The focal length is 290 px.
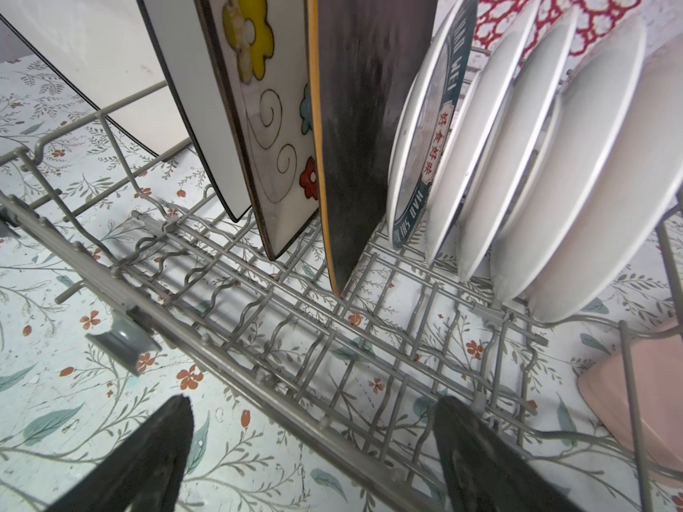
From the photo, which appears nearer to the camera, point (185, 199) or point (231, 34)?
point (231, 34)

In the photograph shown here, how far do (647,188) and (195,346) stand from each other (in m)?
0.210

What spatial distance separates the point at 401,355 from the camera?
21.9cm

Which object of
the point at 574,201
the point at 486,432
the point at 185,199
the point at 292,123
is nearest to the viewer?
the point at 486,432

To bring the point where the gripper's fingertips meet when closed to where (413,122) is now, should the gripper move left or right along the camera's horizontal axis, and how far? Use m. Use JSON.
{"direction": "right", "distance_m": 0.049}

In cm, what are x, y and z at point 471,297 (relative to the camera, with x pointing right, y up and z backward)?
(11.4, -3.4, -27.0)

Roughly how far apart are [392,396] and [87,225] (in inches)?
12.08

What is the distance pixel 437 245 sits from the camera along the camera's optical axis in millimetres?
196

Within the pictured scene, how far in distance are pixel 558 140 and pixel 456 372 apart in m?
0.157

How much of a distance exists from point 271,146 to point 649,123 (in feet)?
0.639

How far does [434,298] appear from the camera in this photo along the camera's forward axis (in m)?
0.262

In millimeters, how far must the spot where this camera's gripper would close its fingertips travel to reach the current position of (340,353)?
128

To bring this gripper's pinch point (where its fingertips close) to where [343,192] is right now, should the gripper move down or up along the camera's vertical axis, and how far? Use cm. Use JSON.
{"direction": "up", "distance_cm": 8.5}

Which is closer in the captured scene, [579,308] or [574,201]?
[574,201]

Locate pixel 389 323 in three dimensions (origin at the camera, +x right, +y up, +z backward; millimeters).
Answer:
(38, -51, -242)

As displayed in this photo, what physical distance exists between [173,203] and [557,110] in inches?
12.35

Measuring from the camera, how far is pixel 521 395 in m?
0.224

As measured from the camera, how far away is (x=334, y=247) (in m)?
0.191

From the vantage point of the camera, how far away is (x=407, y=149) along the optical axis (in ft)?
0.548

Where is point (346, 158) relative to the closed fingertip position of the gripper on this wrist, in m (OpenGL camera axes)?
(0.012, 0.102, -0.072)

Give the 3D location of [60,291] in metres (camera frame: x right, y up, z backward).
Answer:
(-0.230, -0.027, -0.213)

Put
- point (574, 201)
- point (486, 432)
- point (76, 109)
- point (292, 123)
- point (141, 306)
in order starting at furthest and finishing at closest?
point (76, 109)
point (292, 123)
point (574, 201)
point (141, 306)
point (486, 432)

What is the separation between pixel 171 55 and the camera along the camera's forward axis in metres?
0.172

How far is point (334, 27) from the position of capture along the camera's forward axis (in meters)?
0.117

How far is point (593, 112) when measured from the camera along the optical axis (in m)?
0.146

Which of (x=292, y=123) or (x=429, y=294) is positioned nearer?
(x=292, y=123)

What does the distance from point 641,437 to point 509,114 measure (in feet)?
0.611
